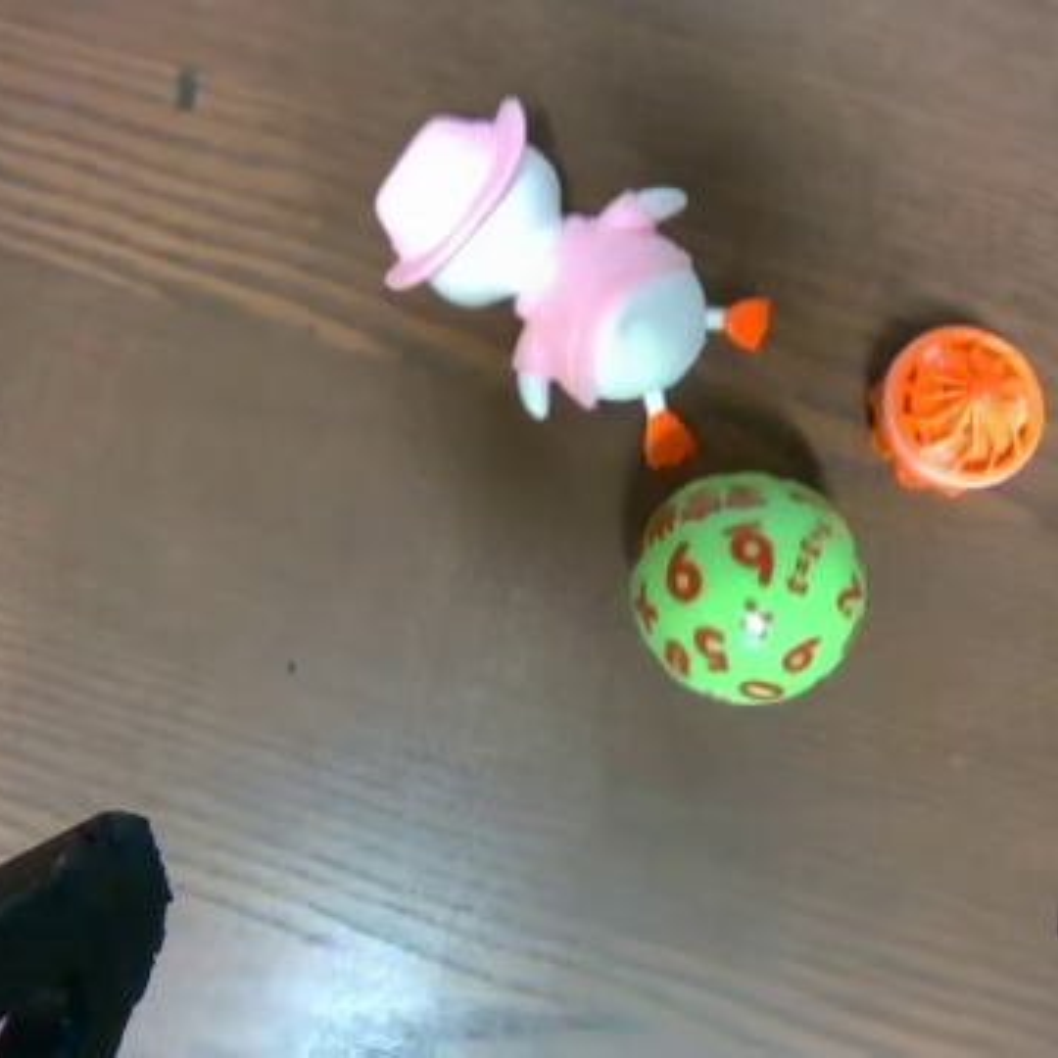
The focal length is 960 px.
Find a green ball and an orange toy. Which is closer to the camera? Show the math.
Green ball: at (750, 574), depth ~ 24.6 cm
Orange toy: at (959, 415), depth ~ 29.8 cm
Comparison: 24.6 < 29.8
Closer to the camera: green ball
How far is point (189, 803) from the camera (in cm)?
28.9
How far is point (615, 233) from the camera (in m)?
0.285
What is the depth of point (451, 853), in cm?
29.3
